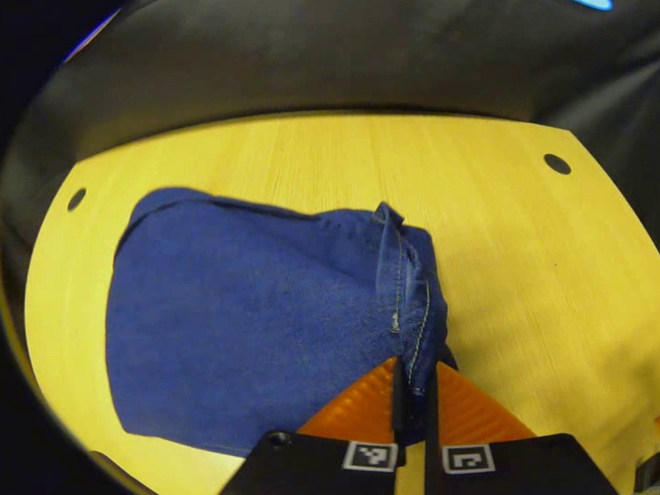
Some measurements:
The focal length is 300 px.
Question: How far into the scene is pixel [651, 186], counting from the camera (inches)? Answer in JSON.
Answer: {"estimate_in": 11.7}

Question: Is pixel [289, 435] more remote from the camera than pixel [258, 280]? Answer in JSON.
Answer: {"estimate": false}

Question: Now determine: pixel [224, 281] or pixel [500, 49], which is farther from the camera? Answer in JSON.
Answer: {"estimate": "pixel [500, 49]"}

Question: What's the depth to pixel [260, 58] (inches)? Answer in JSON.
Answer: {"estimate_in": 11.6}

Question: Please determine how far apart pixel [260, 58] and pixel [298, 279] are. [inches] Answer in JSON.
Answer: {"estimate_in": 12.6}

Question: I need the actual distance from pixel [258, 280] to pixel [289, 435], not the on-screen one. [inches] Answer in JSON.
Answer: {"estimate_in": 5.9}

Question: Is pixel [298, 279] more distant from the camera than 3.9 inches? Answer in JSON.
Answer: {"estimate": true}

